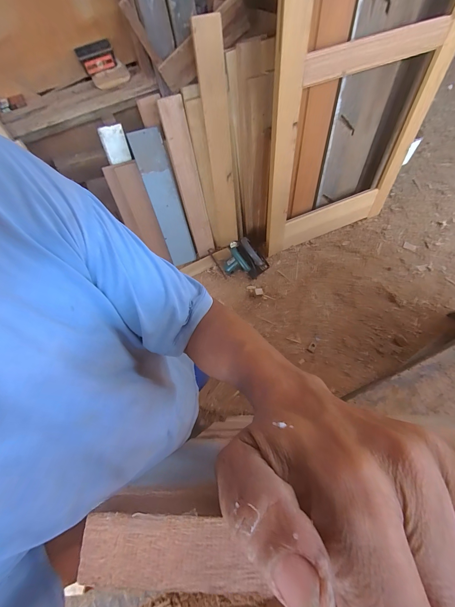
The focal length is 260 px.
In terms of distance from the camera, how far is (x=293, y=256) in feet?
5.203

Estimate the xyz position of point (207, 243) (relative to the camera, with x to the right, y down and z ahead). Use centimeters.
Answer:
(-12.0, -35.7, 153.7)

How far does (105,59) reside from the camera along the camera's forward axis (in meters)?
0.967

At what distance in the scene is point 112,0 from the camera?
835mm

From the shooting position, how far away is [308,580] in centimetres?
7.5

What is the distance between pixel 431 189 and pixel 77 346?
235.0 cm

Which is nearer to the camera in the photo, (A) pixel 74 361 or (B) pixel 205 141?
(A) pixel 74 361

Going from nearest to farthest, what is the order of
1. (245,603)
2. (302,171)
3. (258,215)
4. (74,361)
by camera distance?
(74,361)
(245,603)
(302,171)
(258,215)

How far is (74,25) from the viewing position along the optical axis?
891mm

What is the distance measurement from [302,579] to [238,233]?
158.7cm

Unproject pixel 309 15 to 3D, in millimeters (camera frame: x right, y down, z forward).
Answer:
(236, -831, 749)

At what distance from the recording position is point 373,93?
1.217 meters

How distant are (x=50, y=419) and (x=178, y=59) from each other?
1255 mm

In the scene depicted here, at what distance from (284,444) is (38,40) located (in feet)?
4.655

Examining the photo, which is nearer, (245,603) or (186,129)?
(245,603)

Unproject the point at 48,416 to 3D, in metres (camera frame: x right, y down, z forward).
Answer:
(-0.152, 0.097, 0.221)

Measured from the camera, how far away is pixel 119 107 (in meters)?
1.085

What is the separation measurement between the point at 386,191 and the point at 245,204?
0.890 metres

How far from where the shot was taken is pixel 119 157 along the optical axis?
1207 millimetres

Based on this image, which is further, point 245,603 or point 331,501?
point 245,603

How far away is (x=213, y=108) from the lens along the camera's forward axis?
3.481ft

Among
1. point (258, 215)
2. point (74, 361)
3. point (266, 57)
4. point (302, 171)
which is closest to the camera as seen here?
point (74, 361)

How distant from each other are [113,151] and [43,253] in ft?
4.089
